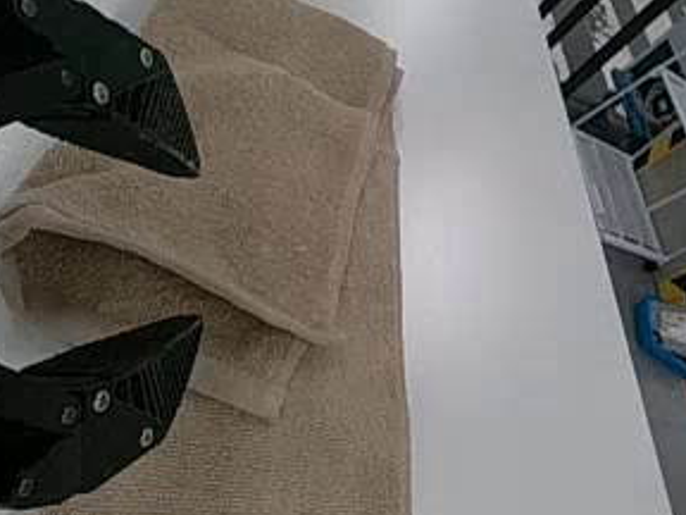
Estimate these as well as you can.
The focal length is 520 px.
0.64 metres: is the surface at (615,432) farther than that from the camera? no
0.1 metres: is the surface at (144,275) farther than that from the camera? yes
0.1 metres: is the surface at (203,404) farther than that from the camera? yes
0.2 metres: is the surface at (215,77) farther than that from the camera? yes
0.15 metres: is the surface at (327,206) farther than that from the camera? yes
